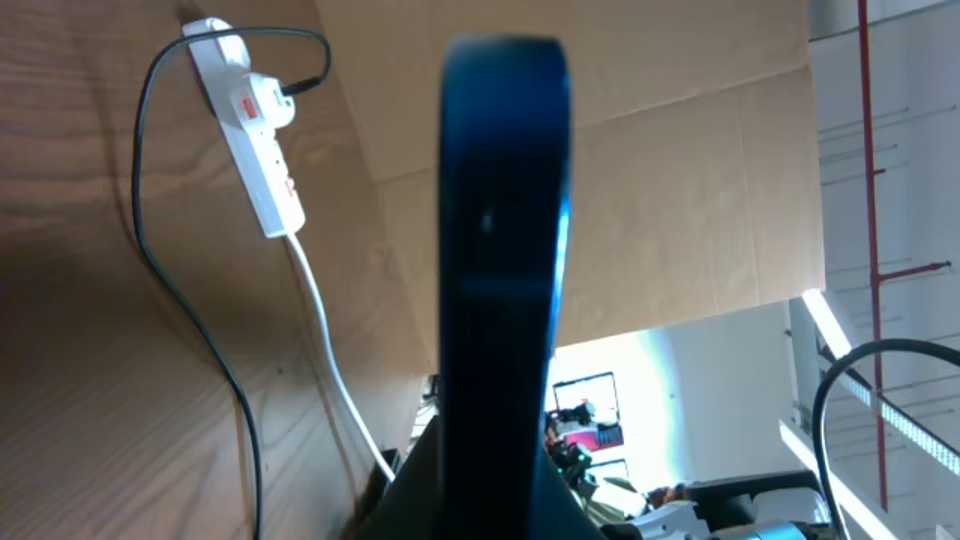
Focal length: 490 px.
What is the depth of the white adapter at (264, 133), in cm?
45.6
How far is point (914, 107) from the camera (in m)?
2.756
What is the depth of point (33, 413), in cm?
23.8
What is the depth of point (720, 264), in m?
0.909
